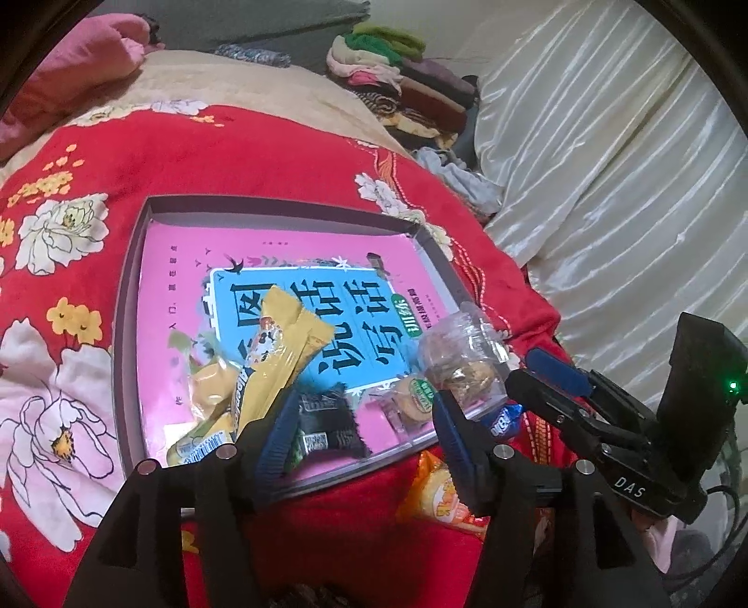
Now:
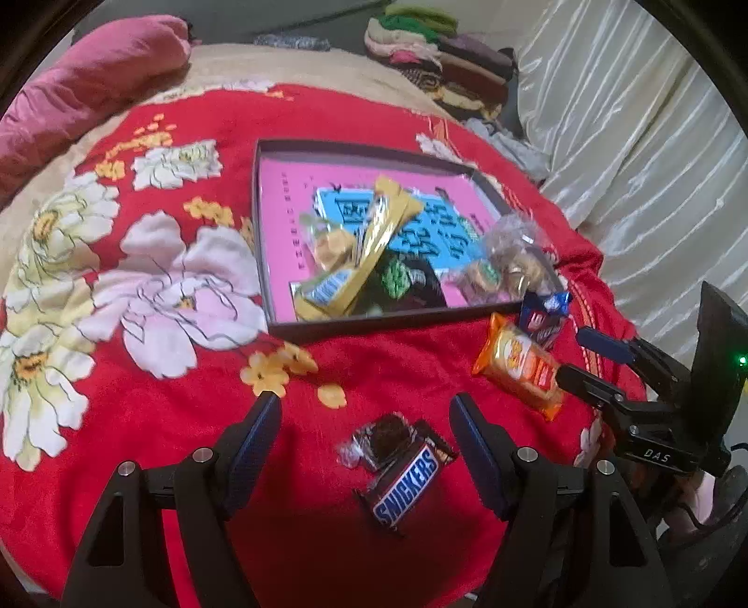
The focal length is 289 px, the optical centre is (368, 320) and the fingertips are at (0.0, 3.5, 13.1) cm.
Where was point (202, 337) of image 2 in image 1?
[79, 511]
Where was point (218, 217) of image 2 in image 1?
[82, 331]
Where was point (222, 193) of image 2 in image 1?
[94, 285]
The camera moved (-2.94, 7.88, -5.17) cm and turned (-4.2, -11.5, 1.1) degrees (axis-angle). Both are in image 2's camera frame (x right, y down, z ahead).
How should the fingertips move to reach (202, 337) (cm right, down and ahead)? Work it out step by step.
Match in image 1: (79, 511)
Lens distortion: too large to triangulate
Depth by eye ≈ 14.2 cm
Right of the camera ≈ -9.2 cm
Down from the camera ≈ 0.9 cm
Offset = (right, down, depth) - fingertips = (-9.2, 0.9, 14.2) - (0.0, 3.5, 13.1) = (-9.2, -2.6, 1.1) cm
Would closing now pinch that exact spot? no
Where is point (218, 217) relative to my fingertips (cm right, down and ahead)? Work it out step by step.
Match in image 1: (82, 331)
Lens distortion: too large to triangulate
Depth by eye ≈ 18.9 cm
Right of the camera ≈ -11.5 cm
Down from the camera ≈ -7.8 cm
Offset = (right, down, depth) - fingertips = (-11.5, -7.8, 18.9) - (0.0, 3.5, 13.1) = (-11.5, -11.3, 5.8) cm
Would closing now pinch that exact spot? no
